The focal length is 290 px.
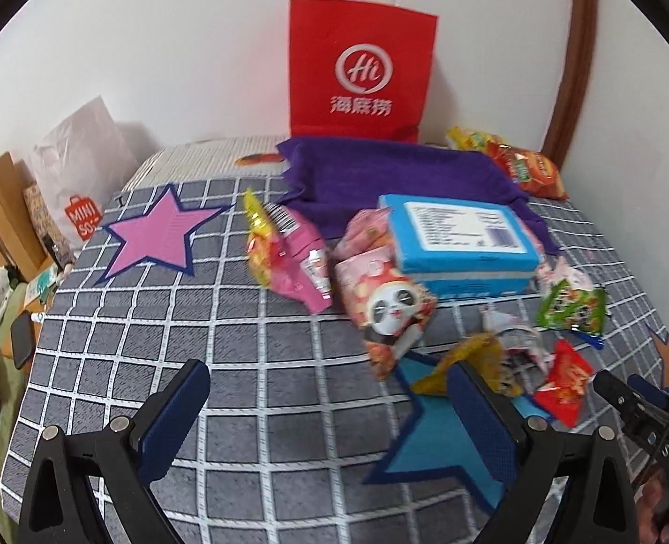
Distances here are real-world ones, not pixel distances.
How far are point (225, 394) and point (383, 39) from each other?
0.48m

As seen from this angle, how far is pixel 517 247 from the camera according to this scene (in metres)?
0.23

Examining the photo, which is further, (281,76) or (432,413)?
(281,76)

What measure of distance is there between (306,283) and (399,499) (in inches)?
6.41

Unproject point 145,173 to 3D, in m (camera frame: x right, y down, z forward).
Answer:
(-0.335, -0.179, 0.411)

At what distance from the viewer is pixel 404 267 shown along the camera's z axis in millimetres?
221

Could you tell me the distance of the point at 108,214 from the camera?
0.32 metres

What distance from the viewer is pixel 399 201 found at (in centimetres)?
26.2

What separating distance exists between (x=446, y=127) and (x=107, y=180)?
71.0cm

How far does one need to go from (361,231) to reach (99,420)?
267 millimetres

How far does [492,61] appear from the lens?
1.456 feet

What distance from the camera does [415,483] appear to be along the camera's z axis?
0.469 ft

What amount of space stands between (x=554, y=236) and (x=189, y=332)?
501 millimetres

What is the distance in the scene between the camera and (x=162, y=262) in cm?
26.7

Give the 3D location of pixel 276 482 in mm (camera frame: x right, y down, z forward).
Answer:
(-35, 129, 140)

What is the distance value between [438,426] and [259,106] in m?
0.57

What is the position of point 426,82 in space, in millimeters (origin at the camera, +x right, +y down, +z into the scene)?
(151, -311, 382)

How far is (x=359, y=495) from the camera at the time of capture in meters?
0.14

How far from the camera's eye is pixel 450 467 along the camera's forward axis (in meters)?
0.15

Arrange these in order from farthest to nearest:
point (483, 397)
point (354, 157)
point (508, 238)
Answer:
point (354, 157)
point (508, 238)
point (483, 397)

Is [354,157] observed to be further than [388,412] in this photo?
Yes

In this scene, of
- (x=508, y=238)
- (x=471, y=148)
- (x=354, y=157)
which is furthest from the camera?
(x=471, y=148)

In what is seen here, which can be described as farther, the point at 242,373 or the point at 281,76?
the point at 281,76
